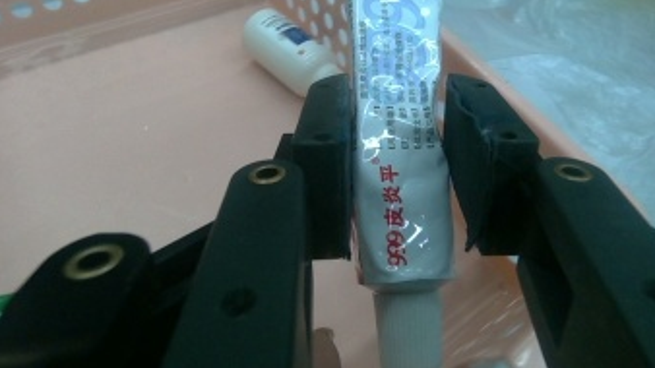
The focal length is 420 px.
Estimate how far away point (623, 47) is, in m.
0.300
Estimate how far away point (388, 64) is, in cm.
9.9
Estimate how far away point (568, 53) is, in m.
0.290
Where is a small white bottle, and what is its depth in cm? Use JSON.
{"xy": [283, 47], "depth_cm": 22.5}
